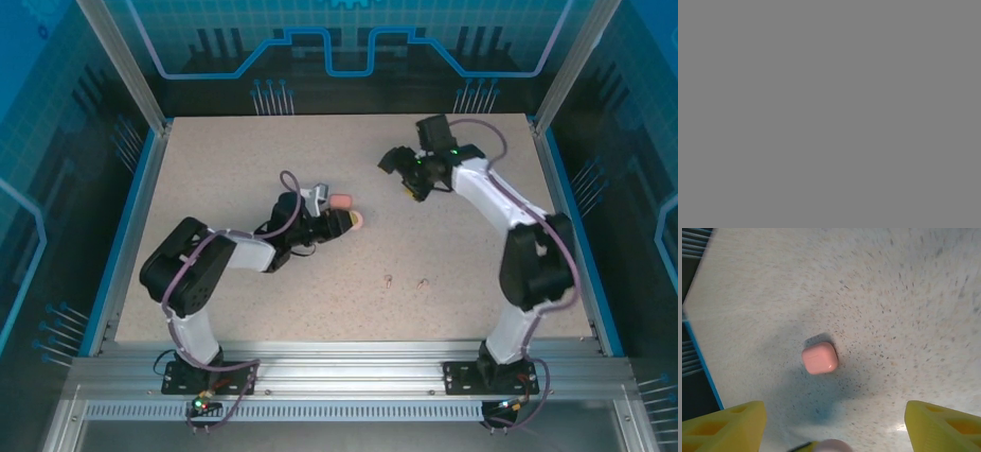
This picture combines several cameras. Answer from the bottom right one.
A straight line from the charging case at pixel (820, 358) to point (857, 320) would be 2.9 inches long.
A straight line from point (964, 418) to point (818, 403) would be 10.4 inches long.
A straight line from point (705, 237) to point (760, 262) would be 7.8 inches long.
A straight line from point (870, 356) to point (714, 264) would be 16.7 inches long.
